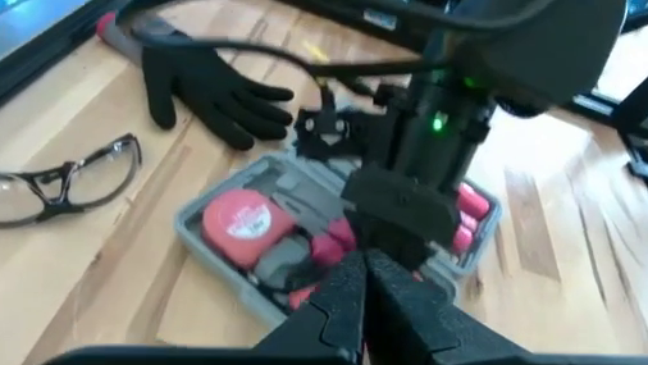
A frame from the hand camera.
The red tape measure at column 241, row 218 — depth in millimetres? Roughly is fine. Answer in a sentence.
The red tape measure at column 241, row 218 appears at a camera distance of 319 mm.
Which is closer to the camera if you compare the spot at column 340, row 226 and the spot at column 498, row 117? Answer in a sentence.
Checking the spot at column 340, row 226 against the spot at column 498, row 117, the one with less depth is the spot at column 340, row 226.
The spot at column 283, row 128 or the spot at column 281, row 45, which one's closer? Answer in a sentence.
Comparing the spot at column 281, row 45 and the spot at column 283, row 128, the smaller distance from the camera belongs to the spot at column 283, row 128.
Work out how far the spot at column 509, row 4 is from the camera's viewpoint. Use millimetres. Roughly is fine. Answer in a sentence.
The distance from the camera to the spot at column 509, row 4 is 191 mm.
